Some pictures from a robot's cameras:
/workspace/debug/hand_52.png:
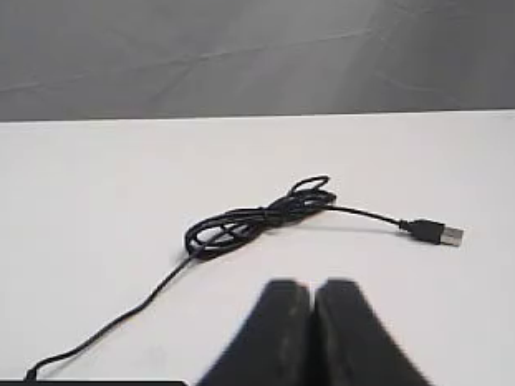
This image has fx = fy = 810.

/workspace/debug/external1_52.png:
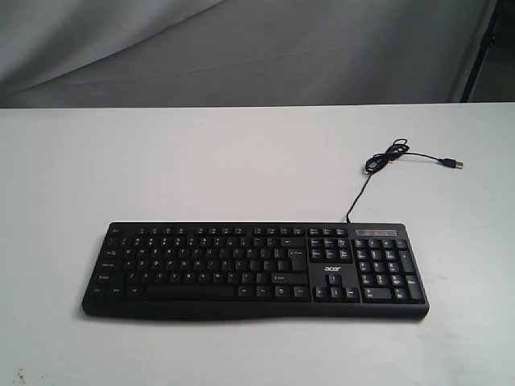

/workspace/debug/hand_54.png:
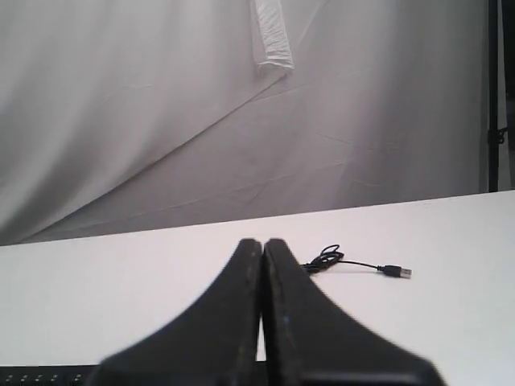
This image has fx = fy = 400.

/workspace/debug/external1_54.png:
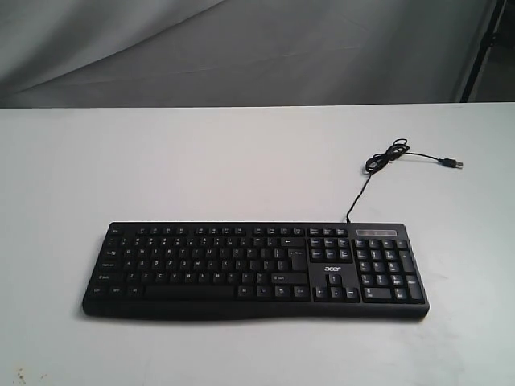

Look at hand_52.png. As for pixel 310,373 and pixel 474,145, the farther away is pixel 474,145.
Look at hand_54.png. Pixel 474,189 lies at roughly 43.4 inches from the camera.
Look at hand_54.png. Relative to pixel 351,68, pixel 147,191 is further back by 7.7 inches.
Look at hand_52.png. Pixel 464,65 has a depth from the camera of 43.8 inches.
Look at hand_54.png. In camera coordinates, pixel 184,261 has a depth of 25.3 inches.
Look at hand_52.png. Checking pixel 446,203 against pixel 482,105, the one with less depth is pixel 446,203.
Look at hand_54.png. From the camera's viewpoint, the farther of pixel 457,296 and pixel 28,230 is pixel 28,230.
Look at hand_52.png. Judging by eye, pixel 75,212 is 22.7 inches from the camera.
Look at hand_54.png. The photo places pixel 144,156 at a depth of 46.5 inches.
